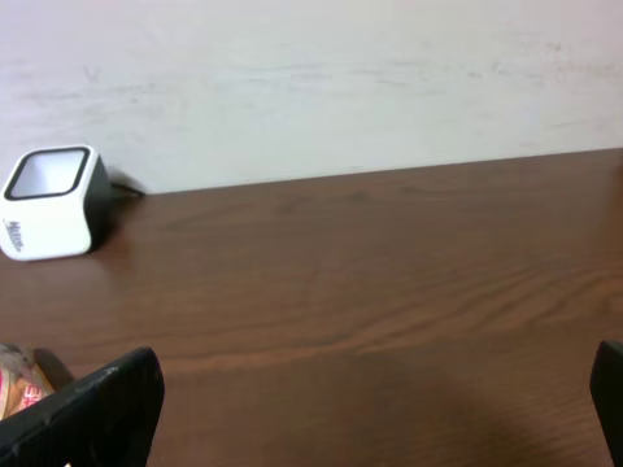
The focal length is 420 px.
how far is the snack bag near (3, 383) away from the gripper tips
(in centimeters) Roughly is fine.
27
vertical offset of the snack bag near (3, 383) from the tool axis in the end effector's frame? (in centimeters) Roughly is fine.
down: 11
